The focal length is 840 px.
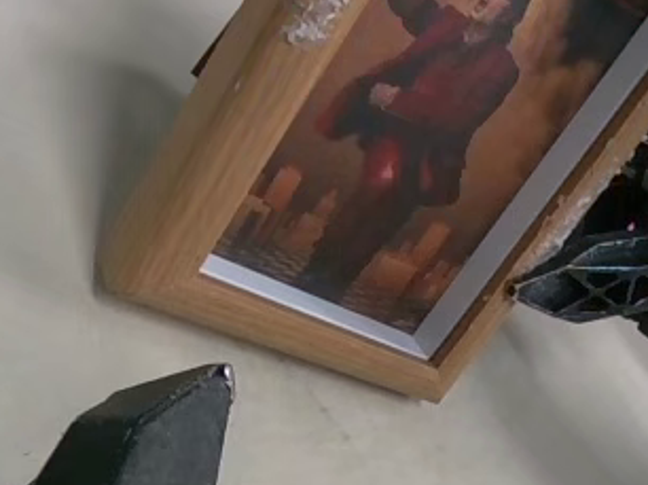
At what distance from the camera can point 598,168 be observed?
0.827ft

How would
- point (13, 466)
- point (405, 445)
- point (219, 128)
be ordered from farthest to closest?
1. point (405, 445)
2. point (219, 128)
3. point (13, 466)

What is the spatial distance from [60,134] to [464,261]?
0.125 meters

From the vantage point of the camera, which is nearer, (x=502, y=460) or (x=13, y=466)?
(x=13, y=466)

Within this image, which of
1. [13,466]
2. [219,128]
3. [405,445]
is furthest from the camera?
[405,445]

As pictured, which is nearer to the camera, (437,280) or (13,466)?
(13,466)

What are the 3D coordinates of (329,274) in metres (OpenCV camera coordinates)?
(0.002, 0.010, 0.253)

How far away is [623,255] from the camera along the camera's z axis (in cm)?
26.3

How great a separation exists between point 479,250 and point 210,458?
176mm

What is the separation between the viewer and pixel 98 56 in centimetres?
28.8

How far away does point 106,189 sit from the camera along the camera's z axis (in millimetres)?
252

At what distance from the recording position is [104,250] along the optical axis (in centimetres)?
23.3

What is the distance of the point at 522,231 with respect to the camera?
0.259 m

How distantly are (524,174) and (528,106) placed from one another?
0.071 feet

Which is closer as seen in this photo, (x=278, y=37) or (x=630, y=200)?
(x=278, y=37)

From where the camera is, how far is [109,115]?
27.3 centimetres

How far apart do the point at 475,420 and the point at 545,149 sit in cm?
10.3

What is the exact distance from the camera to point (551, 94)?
248 mm

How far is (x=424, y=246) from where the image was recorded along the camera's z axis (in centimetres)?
25.9

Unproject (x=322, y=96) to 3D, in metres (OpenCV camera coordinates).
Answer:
(0.000, -0.038, 0.226)

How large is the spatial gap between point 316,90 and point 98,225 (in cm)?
7.1

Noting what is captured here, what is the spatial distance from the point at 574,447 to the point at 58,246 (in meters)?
0.212

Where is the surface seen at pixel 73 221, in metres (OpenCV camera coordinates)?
(-0.066, -0.005, 0.237)
